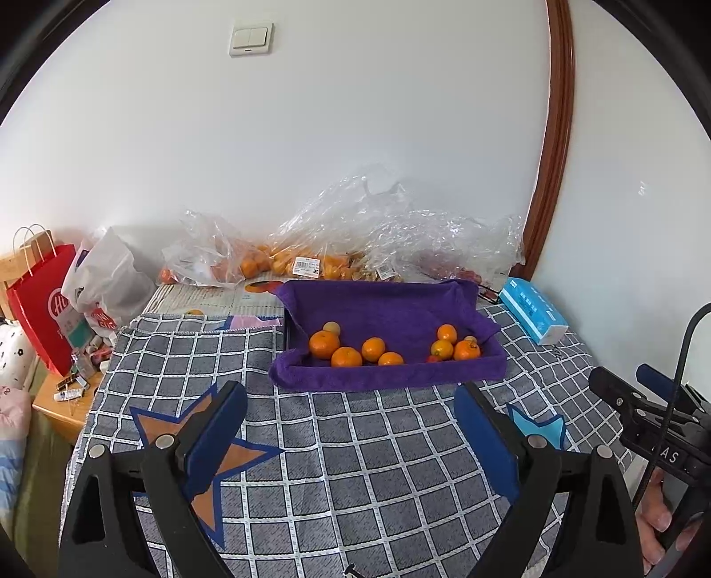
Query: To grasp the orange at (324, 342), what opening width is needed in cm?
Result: 3.7 centimeters or so.
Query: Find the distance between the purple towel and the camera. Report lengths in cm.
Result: It's 47.8 centimeters away.
